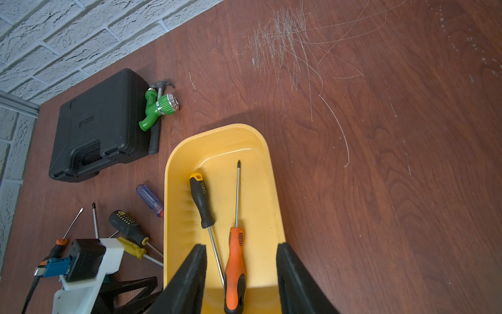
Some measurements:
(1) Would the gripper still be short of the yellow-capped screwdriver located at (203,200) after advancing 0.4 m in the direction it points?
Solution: Nope.
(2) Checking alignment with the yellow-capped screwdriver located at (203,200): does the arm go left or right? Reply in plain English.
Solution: To reach the yellow-capped screwdriver located at (203,200), the hand has to go left.
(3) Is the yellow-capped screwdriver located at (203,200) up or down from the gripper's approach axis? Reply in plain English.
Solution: In gripper coordinates, the vertical direction toward the yellow-capped screwdriver located at (203,200) is down.
